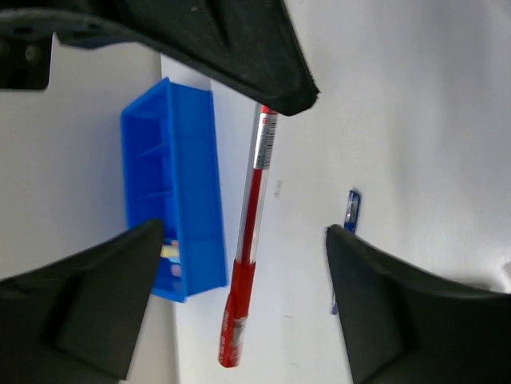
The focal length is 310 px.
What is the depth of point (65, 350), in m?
0.076
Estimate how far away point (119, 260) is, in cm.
10.5
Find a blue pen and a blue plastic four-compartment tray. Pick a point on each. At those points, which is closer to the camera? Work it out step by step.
Blue pen: pixel (354, 199), depth: about 34.9 cm
Blue plastic four-compartment tray: pixel (171, 134), depth: about 47.3 cm
Depths: 34.9 < 47.3
Closer to the camera: blue pen
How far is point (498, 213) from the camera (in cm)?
26.0
